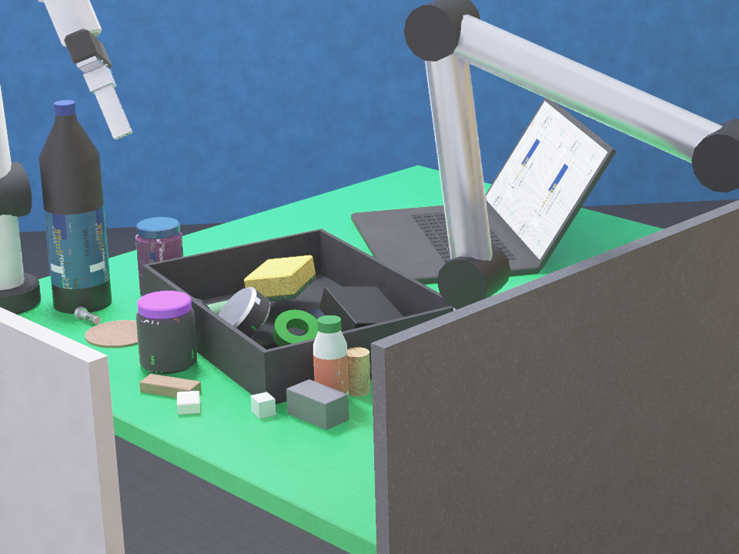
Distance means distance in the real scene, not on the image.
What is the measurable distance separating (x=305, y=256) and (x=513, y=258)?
1.160 feet

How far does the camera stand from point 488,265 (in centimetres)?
206.9

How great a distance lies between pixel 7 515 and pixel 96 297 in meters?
0.880

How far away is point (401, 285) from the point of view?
2.364m

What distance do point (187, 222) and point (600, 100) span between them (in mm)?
3867

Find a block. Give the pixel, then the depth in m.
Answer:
(263, 405), 2.090 m

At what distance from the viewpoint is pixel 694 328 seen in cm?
206.9

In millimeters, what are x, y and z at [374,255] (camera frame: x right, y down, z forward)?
(8, -34, 2647)

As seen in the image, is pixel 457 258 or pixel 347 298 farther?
pixel 347 298

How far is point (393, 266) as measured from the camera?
8.469 feet

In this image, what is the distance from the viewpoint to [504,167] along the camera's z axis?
112.61 inches

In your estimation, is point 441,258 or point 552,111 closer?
point 441,258

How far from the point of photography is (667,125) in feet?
6.229

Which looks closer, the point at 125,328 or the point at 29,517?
the point at 29,517

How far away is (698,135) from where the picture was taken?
6.196 ft

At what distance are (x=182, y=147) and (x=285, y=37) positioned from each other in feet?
1.685

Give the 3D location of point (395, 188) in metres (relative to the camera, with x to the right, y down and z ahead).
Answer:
(0.047, -0.162, 3.015)

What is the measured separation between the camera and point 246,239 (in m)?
2.761
